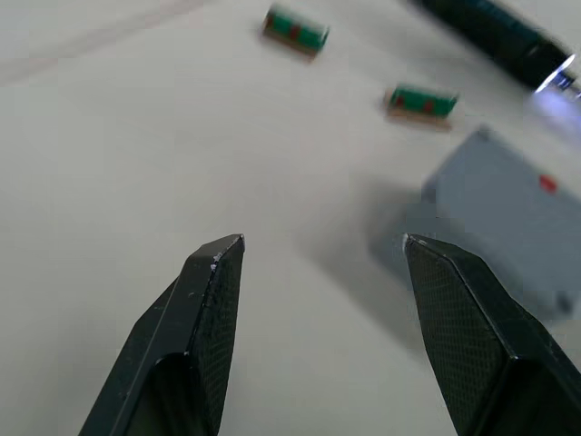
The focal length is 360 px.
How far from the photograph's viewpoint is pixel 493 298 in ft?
0.209

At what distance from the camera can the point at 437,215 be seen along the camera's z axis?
16.0 centimetres

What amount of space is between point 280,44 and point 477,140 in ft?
0.590

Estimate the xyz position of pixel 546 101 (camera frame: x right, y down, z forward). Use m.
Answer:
(0.258, -0.117, 0.356)

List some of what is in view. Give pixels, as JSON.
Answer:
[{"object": "box", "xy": [508, 218]}]

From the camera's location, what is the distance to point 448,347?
72 millimetres

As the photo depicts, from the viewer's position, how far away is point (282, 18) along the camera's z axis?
0.902 ft

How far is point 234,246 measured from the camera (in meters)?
0.085

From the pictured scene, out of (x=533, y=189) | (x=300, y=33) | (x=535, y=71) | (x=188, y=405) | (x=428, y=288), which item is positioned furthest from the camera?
(x=535, y=71)

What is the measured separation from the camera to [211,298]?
6.5cm

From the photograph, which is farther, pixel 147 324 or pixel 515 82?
pixel 515 82

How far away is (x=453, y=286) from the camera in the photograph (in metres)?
0.071

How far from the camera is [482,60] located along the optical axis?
37.3cm

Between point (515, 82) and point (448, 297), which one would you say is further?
point (515, 82)

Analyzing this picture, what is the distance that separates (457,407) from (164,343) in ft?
0.184

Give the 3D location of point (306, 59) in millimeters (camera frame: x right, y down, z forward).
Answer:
(12, -128, 290)

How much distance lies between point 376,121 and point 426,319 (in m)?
0.213
